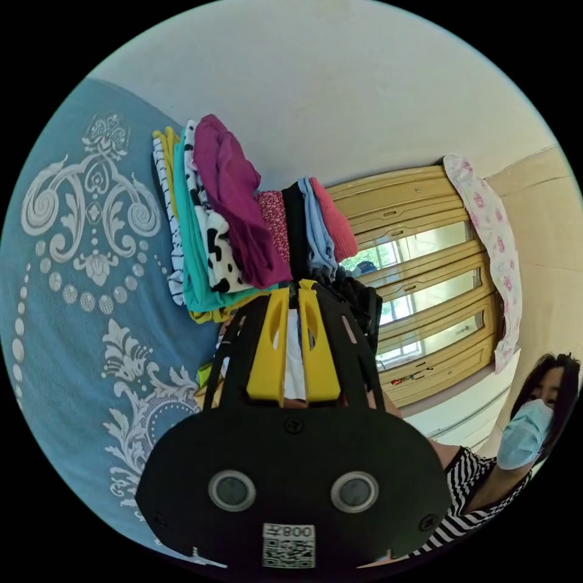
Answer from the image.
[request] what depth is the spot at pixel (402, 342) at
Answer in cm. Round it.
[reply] 101 centimeters
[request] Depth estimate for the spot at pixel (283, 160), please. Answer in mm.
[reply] 578 millimeters
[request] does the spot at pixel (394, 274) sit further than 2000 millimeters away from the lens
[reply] no
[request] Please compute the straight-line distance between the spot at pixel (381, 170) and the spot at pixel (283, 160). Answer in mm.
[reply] 683 millimeters
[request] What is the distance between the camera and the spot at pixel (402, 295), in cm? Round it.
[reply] 97 centimeters
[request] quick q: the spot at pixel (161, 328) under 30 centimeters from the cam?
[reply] yes
